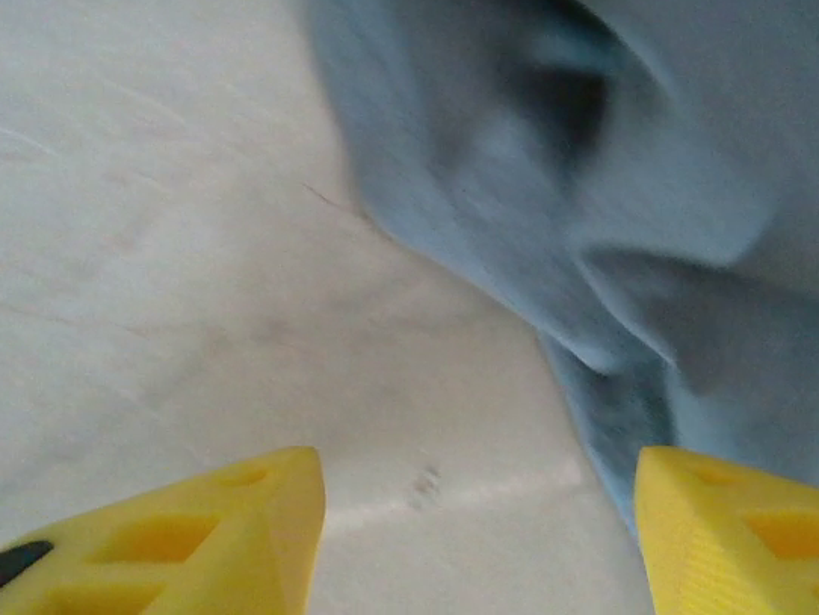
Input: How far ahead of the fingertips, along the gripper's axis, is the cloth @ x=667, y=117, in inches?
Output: 1.8 inches
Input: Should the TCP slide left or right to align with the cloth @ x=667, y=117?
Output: right
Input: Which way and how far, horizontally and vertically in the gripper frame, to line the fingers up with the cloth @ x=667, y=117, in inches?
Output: right by 1.4 inches; up by 1.8 inches
